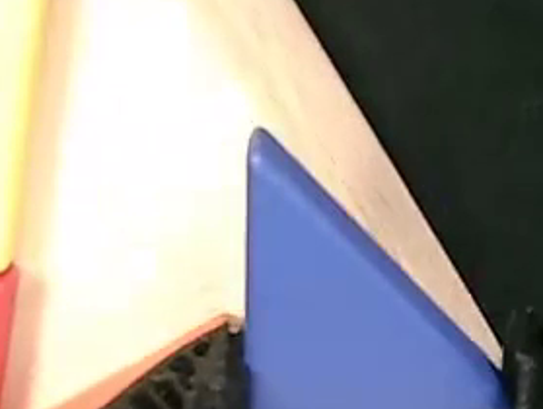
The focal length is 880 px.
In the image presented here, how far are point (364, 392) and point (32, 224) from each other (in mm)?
64

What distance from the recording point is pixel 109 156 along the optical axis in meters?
0.15

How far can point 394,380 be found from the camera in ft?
0.42

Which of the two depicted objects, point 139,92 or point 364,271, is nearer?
point 364,271

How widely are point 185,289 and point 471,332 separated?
0.05 m

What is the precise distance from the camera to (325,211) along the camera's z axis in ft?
0.42

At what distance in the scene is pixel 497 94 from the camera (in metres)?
0.15

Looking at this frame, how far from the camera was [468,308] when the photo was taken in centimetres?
16.0

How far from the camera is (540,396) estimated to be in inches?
4.34

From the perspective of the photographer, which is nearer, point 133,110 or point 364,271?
point 364,271

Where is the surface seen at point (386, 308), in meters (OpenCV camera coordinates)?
(0.017, 0.015, 0.126)

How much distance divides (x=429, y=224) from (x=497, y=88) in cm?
2.7

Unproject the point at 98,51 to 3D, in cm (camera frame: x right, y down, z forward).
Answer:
(-2.7, -2.4, 14.4)

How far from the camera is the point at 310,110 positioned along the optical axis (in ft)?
0.48

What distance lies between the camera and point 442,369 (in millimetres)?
127

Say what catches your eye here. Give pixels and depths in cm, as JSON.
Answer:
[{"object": "square wooden tray", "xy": [308, 73], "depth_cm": 14.5}]
